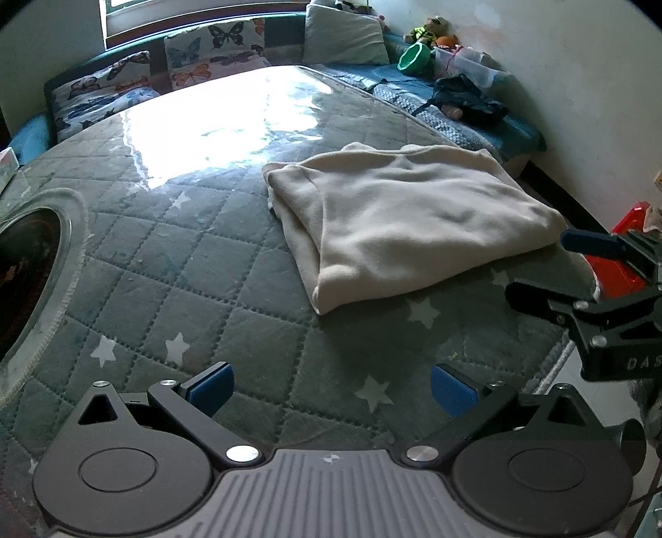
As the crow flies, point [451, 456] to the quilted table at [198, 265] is 21 centimetres.
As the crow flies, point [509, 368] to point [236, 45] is 198 centimetres.
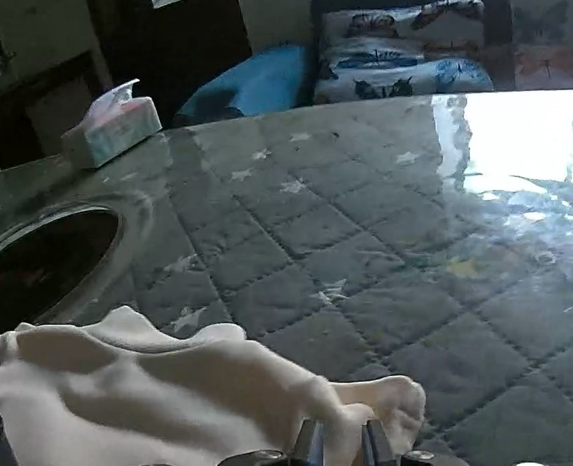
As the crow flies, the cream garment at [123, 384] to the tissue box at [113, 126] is 51 centimetres.
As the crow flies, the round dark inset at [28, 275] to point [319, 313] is 32 centimetres.
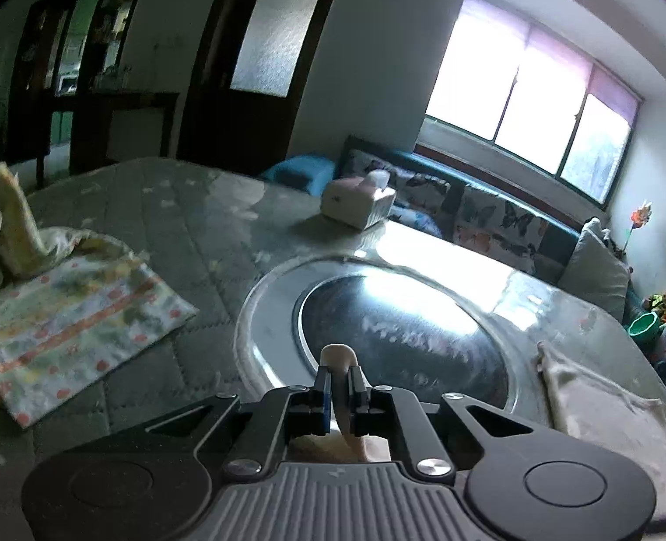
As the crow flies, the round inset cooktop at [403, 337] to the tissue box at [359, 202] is 26 centimetres.
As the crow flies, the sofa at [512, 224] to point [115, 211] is 195 centimetres.
